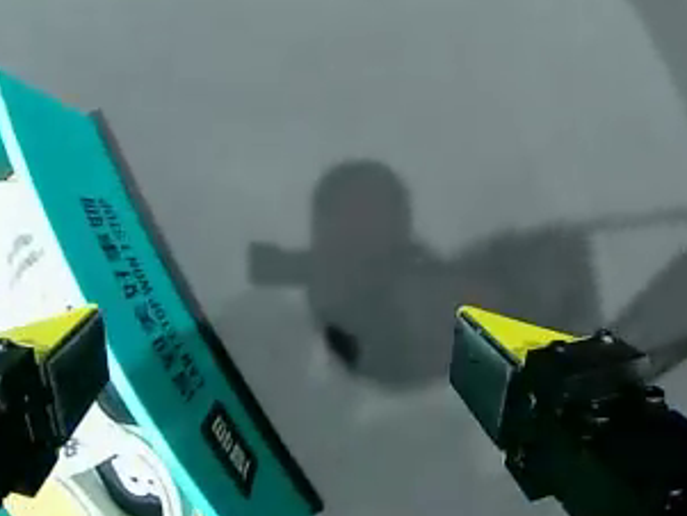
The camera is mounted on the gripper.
Query: Length of the straight line joining the spot at column 103, row 432 and the spot at column 293, row 110 (millimeters)? A rough figure will do.
Result: 258 mm
Query: Measure the straight-line distance from the spot at column 443, row 265 to the spot at column 665, row 259. In millimeters, please. A rough figure will do.
Result: 218 mm
Query: How far is the spot at column 245, row 441 from me, looking through this camera (millimeters)? A rough figure will do.
Result: 318 mm
Query: The spot at column 528, row 119: less than 700 mm from camera?
Result: yes
Query: Is the spot at column 103, row 432 further back in the scene than the spot at column 293, row 110?
Result: no
Query: Tell me the distance between the camera and the spot at column 592, row 288. In millimeters, please. A rough figure will do.
Result: 368 mm
Query: Could you estimate how far the spot at column 665, row 259 is from the camera (millimeters)? A rough figure will do.
Result: 372 mm
